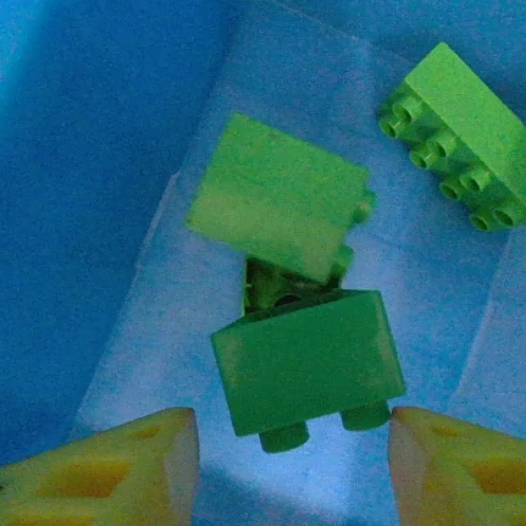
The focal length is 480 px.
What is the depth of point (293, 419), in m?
0.087
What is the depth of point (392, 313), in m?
0.178
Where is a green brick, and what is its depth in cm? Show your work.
Pixel: (306, 365)
Edges: (224, 390), (395, 346)
Size in pixels = sqrt((395 - 224)^2 + (390 - 346)^2) = 177 px
Physical size ≈ 3.2 cm
Depth = focal length * physical size / size in pixels = 480 * 3.2 / 177 = 8.7 cm
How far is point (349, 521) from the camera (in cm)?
17.2
